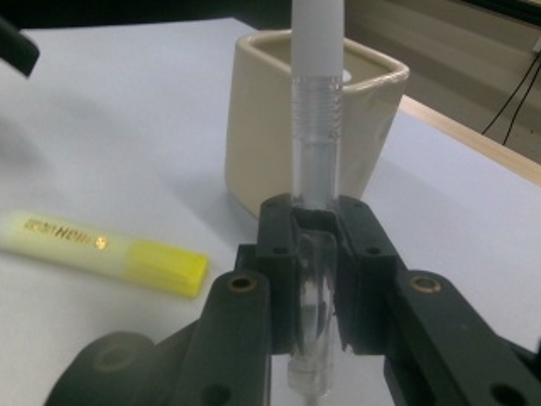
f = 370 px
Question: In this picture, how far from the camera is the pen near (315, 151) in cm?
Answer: ~9cm

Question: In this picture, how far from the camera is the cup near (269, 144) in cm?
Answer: ~20cm

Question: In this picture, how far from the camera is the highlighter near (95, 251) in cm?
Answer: ~19cm

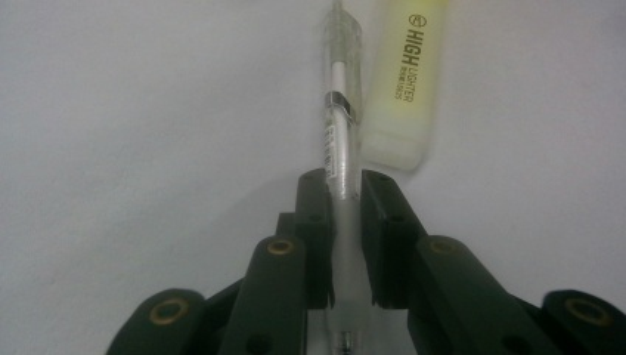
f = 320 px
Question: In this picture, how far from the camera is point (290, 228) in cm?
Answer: ~9cm

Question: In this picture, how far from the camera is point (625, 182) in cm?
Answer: ~12cm

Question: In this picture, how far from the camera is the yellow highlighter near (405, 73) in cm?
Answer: ~12cm

